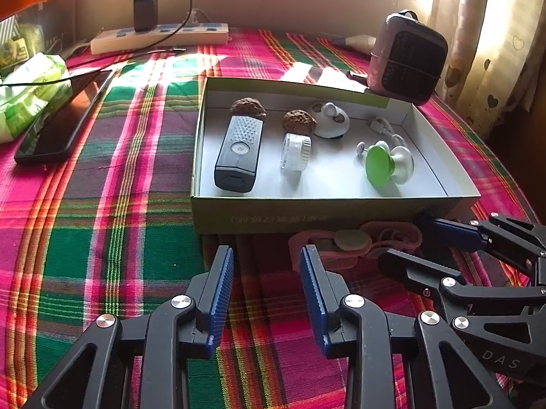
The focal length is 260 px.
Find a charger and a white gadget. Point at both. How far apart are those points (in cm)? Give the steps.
Charger: at (146, 13), depth ~ 33.0 cm
White gadget: at (330, 119), depth ~ 23.1 cm
Offset in the image plane ~ 35.6 cm
Depth offset = 33.0 - 23.1 = 9.9 cm
Total distance = sqrt(offset in the image plane**2 + depth offset**2) = sqrt(35.6**2 + 9.9**2) = 37.0 cm
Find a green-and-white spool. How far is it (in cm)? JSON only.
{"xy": [385, 163], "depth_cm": 18.7}
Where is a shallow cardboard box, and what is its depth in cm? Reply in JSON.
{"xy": [308, 219], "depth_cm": 15.1}
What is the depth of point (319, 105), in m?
0.242
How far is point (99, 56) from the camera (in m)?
0.331
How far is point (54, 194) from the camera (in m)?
0.150
